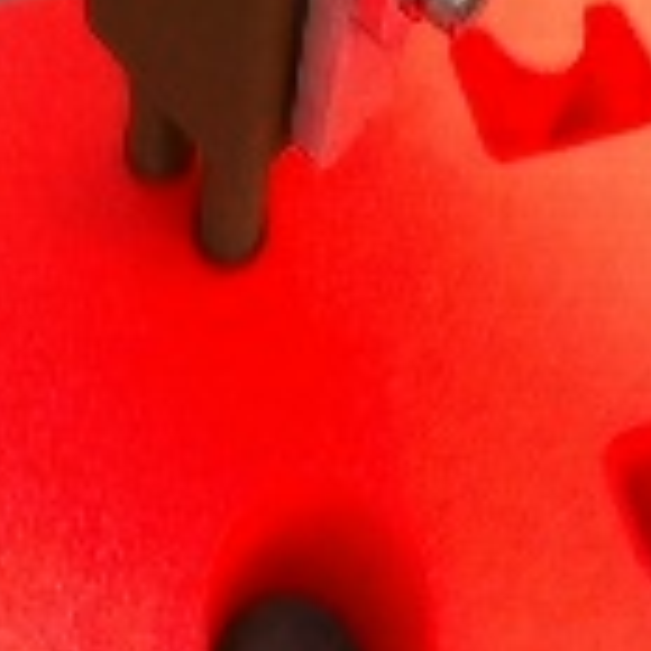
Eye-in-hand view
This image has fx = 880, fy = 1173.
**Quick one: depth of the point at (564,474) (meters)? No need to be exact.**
0.16 meters

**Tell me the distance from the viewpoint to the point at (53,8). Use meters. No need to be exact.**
0.18 meters

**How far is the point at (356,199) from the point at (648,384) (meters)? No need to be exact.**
0.06 meters

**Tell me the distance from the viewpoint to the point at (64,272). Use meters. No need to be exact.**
0.16 meters

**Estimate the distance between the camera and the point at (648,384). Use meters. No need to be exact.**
0.17 meters

